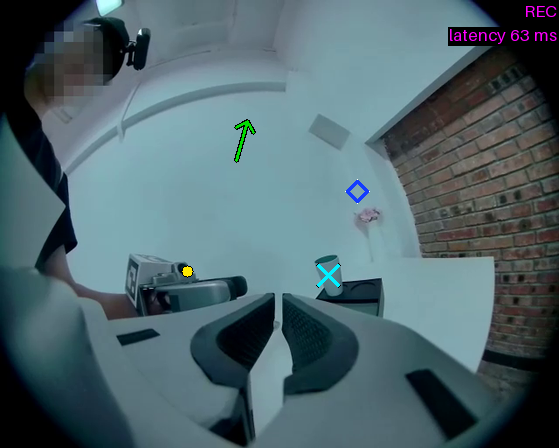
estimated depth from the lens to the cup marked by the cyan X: 0.372 m
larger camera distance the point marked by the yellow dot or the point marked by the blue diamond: the point marked by the blue diamond
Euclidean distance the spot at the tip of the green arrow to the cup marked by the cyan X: 0.854 m
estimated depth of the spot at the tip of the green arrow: 0.626 m
